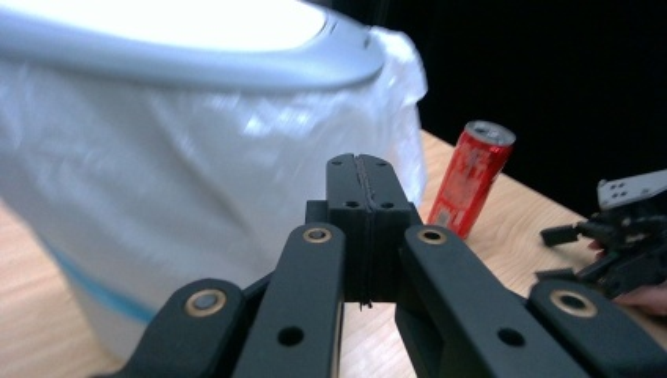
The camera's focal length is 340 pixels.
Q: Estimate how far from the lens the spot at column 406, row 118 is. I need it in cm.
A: 21.1 centimeters
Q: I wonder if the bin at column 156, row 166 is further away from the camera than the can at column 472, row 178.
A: no
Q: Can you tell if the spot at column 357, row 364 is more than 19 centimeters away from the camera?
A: yes
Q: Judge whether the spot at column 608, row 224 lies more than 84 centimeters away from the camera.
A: no
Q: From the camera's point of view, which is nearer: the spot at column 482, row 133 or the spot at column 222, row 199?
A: the spot at column 222, row 199
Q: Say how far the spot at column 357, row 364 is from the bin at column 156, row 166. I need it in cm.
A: 24.7 centimeters
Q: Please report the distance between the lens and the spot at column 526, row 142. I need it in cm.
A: 120.5 centimeters
